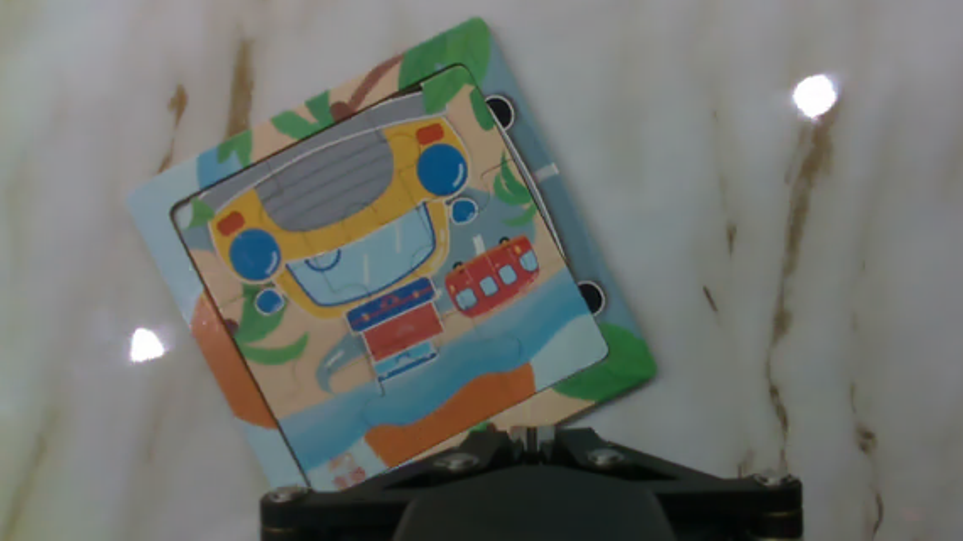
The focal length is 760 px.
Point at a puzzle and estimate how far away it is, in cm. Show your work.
Location: (374, 247)
Opposite edges: (213, 372), (568, 194)
Apparent size = sqrt((568 - 213)^2 + (372 - 194)^2) = 397 px
True size ≈ 14.5 cm
Depth = focal length * true size / apparent size = 760 * 14.5 / 397 = 27.8 cm
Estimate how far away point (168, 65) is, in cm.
28.1
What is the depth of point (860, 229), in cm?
28.0
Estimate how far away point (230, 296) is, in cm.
27.9
